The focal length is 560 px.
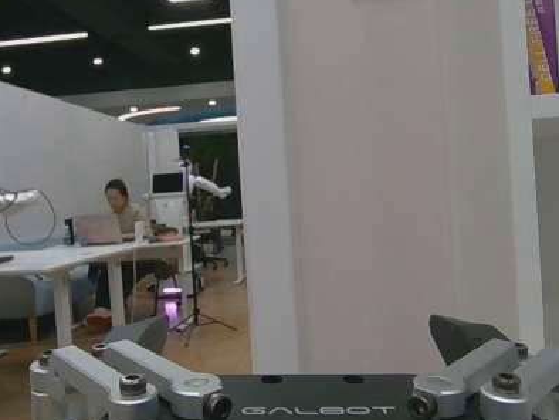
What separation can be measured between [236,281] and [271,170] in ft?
18.187

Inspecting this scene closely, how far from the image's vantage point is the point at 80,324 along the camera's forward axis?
414.1 centimetres

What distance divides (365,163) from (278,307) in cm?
20.4

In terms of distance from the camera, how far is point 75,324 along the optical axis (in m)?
4.141

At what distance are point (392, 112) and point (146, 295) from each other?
4.432m

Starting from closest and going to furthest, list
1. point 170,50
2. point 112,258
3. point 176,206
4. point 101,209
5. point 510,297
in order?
point 510,297
point 112,258
point 176,206
point 101,209
point 170,50

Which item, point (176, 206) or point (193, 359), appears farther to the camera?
point (176, 206)

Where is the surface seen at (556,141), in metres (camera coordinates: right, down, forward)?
(0.317, -0.079, 0.638)

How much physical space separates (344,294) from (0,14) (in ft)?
23.004

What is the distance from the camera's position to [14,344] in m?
3.884

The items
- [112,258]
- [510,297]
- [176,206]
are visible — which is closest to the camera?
[510,297]

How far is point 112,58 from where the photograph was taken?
6588mm

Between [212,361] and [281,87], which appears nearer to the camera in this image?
[281,87]

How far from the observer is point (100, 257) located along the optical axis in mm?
3198

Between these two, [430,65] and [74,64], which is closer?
[430,65]

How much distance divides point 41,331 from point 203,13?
13.541ft

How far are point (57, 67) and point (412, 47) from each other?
6.793 metres

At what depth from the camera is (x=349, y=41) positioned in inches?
26.42

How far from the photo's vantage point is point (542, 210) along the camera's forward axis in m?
0.645

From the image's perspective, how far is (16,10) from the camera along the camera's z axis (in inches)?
248.15

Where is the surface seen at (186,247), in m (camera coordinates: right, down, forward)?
(-0.747, 0.300, 4.466)

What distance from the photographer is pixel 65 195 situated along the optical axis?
17.092ft

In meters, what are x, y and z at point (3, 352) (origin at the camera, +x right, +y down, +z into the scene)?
(-1.813, 0.936, 3.636)
